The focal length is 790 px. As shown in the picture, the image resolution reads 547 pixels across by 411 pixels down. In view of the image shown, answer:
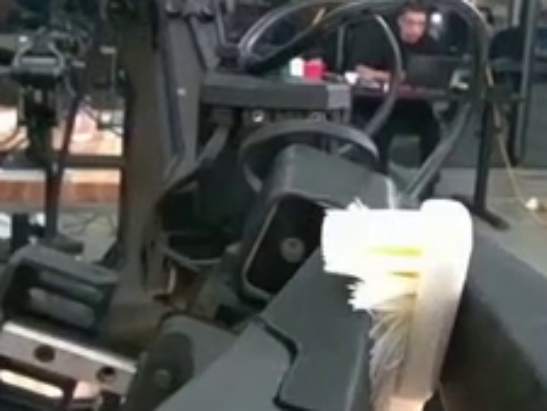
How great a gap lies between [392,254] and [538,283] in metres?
0.018

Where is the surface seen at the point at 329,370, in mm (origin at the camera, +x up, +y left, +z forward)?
(-13, -5, 67)

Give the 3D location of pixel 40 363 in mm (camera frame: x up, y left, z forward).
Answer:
(-48, 71, 254)

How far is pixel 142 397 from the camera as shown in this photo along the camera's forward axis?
24.6 cm

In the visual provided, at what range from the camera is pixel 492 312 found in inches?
3.07

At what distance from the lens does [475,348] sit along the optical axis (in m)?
0.084

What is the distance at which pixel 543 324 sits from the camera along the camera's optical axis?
0.073m

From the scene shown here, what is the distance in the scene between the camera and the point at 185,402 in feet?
0.207

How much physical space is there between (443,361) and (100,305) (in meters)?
0.180

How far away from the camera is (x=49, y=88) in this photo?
67.37 inches

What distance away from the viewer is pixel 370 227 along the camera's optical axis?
9.8 cm

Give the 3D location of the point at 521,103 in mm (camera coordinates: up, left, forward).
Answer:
(696, -1691, 5209)

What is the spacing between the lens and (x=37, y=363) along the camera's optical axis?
0.254m

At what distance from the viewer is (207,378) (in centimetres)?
6.7
